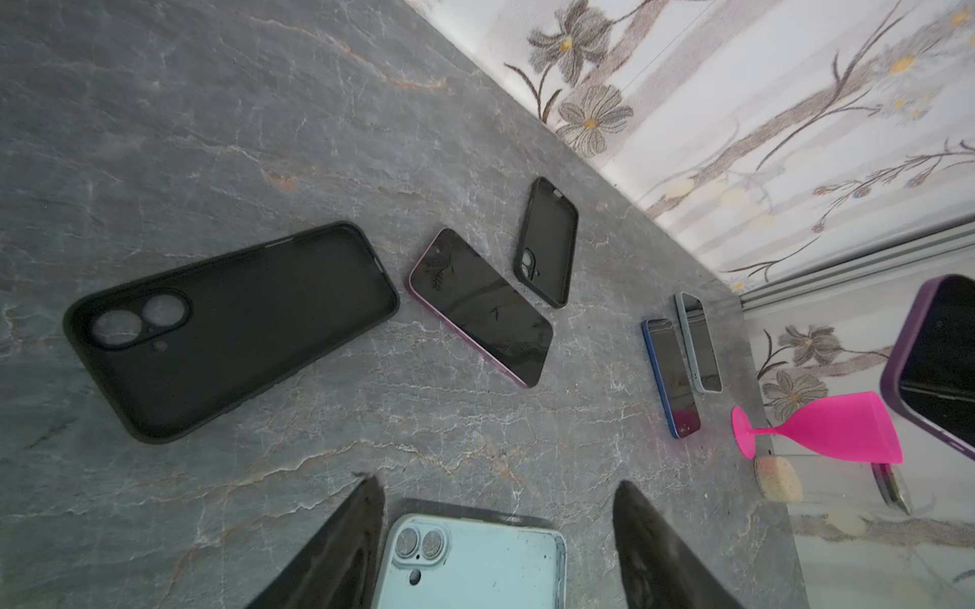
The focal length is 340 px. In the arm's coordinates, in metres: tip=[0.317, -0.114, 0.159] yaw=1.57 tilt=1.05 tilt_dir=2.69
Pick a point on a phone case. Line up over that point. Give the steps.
Phone case: pixel (275, 301)
Where the gripper would land: (340, 481)
Error right in the picture ≈ -0.055 m
Error up in the picture ≈ 0.094 m
Picture right, in the arm's axes = (cos(yaw), sin(yaw)) = (cos(1.57), sin(1.57)) = (0.001, 1.000)
Picture up, in the arm's axes = (-sin(yaw), cos(yaw)) = (-1.000, 0.001)
Move = error right * picture right + error up * picture up = -0.055 * (0.001, 1.000) + 0.094 * (-1.000, 0.001) = (-0.094, -0.055) m
New position = tip + move = (0.317, -0.114) + (-0.094, -0.055) = (0.223, -0.169) m
Length of the move = sqrt((-0.094)^2 + (-0.055)^2) = 0.109 m
Lined up to begin with (within 0.02 m)? 0.109 >= 0.02, so no
